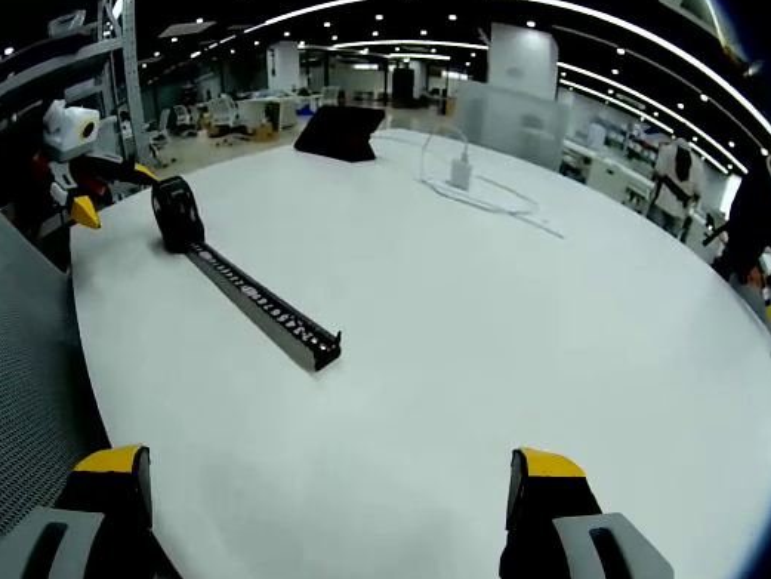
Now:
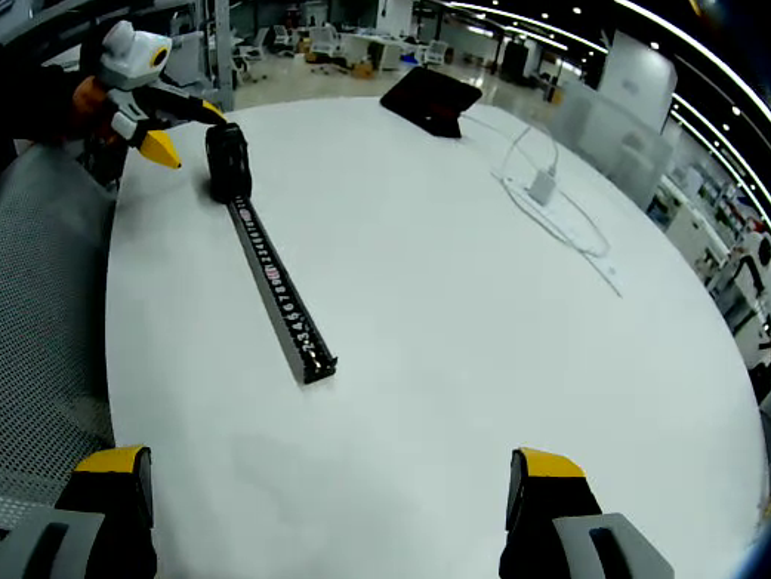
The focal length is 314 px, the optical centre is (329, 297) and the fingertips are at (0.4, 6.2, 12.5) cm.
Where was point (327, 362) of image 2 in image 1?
[330, 342]
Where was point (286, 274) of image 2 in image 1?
[263, 288]
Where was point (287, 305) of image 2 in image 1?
[274, 311]
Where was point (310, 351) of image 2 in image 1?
[310, 339]
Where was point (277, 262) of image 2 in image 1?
[250, 282]
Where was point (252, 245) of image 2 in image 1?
[221, 275]
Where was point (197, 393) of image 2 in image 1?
[205, 410]
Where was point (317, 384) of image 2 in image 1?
[327, 367]
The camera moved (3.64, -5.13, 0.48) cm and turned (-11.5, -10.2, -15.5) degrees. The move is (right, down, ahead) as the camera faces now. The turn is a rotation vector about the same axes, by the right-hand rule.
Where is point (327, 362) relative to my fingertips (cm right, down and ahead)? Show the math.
Same point in image 1: (330, 342)
Lens distortion: small
With the camera's turn undone = (330, 342) rotated by (11.5, 10.2, 15.5) degrees = (382, 286)
Disparity in y = 286 − 362 = -76 px
Pixels from centre = 286 − 297 = -11 px
Depth = (focal length × move down − pixels from centre × move ahead) / disparity = (314 × (-5.13) − (-11) × 0.48) / (-76) = (-1610.82 − (-5.28)) / (-76) = -1605.54 / (-76) = 21.1 cm
Right of the camera = (x − centre x) × depth / focal length = (327 − 329) × 21.1 / 314 = -0.1 cm
Down from the camera = (y − centre y) × depth / focal length = (362 − 297) × 21.1 / 314 = 4.4 cm
Offset = (right, down, depth) − fingertips = (-0.1, 4.4, 21.1) − (0.4, 6.2, 12.5) = (-0.5, -1.8, 8.6) cm
Would closing now pinch that exact spot? no
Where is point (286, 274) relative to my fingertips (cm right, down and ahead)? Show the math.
Same point in image 1: (263, 288)
Lens distortion: small
With the camera's turn undone = (263, 288) rotated by (11.5, 10.2, 15.5) degrees = (332, 215)
Disparity in y = 215 − 274 = -59 px
Pixels from centre = 215 − 297 = -82 px
Depth = (focal length × move down − pixels from centre × move ahead) / disparity = (314 × (-5.13) − (-82) × 0.48) / (-59) = (-1610.82 − (-39.36)) / (-59) = -1571.46 / (-59) = 26.6 cm
Right of the camera = (x − centre x) × depth / focal length = (286 − 329) × 26.6 / 314 = -3.6 cm
Down from the camera = (y − centre y) × depth / focal length = (274 − 297) × 26.6 / 314 = -1.9 cm
Offset = (right, down, depth) − fingertips = (-3.6, -1.9, 26.6) − (0.4, 6.2, 12.5) = (-4.0, -8.1, 14.1) cm
Would closing now pinch that exact spot? no
